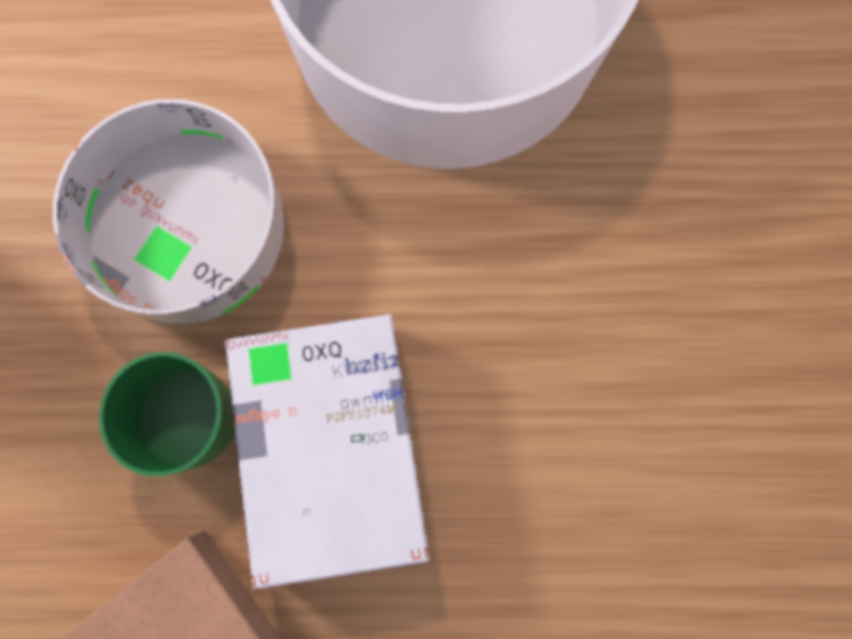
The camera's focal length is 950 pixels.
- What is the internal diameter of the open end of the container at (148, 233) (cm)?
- 9cm.
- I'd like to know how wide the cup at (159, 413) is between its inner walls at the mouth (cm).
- 4cm.
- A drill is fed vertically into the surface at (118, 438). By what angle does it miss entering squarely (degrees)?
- 87°.
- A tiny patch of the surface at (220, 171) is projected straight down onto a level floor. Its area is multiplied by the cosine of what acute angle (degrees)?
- 0°.
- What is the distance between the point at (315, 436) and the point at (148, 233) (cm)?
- 13cm.
